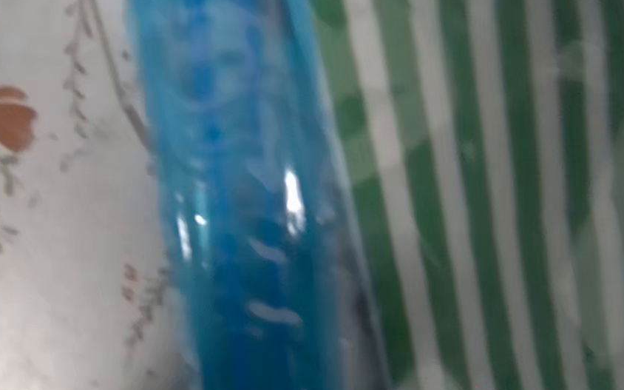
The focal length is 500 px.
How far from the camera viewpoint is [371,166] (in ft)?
0.312

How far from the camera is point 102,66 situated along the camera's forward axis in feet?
0.274

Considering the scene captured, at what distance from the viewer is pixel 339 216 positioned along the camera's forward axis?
9.4cm

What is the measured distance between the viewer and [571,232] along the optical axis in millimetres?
104

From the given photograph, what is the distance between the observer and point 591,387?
4.27 inches

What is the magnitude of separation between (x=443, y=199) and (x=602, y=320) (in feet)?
0.134

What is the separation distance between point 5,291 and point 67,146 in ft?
0.089

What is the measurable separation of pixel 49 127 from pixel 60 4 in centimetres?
2.0

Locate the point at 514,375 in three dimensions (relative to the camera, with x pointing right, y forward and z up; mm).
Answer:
(39, 105, -34)

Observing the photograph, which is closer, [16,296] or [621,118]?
[16,296]

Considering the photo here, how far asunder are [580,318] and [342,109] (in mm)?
62

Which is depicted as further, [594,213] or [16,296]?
[594,213]

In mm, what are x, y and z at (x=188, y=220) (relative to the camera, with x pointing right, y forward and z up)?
(-23, 88, -4)

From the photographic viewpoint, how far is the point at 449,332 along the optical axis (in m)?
0.101

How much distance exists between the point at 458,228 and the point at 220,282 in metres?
0.046

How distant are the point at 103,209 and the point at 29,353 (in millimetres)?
29

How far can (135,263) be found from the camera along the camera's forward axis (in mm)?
87

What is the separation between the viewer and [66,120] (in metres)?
0.083

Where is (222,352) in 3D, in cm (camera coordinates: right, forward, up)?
(-1.7, 9.1, -2.8)

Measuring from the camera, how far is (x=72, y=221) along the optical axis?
8.4 centimetres
